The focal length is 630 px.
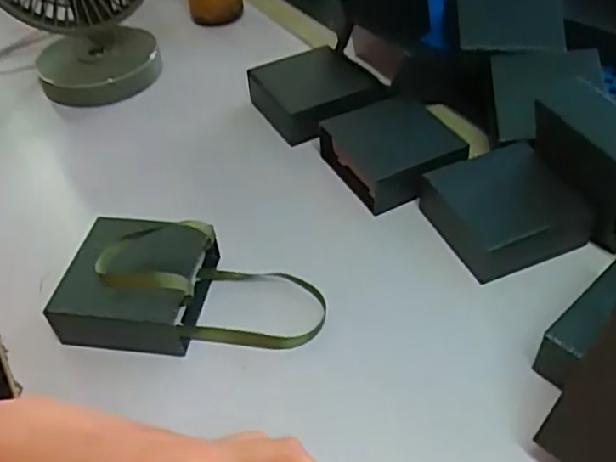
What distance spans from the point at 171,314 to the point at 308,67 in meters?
0.323

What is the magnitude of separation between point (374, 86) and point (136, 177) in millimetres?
273

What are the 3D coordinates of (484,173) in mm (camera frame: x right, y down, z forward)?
(133, -43, 476)

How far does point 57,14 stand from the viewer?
626mm

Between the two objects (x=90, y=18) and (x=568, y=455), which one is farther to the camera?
(x=90, y=18)

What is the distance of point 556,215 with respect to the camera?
1.446 feet

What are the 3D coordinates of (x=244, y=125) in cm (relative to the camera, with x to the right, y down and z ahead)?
(-5.9, -9.8, 58.7)

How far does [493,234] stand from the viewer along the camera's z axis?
1.418ft

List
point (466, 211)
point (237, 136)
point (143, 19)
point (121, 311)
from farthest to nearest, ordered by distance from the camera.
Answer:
point (143, 19) → point (237, 136) → point (466, 211) → point (121, 311)

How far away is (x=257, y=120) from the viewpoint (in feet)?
1.854

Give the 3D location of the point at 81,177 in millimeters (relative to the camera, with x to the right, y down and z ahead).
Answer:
(-238, -57, 669)

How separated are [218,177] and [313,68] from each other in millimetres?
146

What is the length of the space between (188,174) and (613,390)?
1.522 ft

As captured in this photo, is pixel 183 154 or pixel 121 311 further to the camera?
pixel 183 154

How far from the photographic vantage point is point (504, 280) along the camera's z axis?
44.7cm

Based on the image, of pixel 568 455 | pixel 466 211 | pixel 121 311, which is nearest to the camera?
pixel 568 455

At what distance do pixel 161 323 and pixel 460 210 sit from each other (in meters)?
0.223

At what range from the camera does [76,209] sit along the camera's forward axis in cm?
67.3

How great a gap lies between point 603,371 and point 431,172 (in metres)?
0.207

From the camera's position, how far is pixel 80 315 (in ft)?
1.313

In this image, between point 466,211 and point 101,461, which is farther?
point 466,211

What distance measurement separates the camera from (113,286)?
15.57 inches

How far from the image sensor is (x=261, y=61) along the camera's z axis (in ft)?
1.904
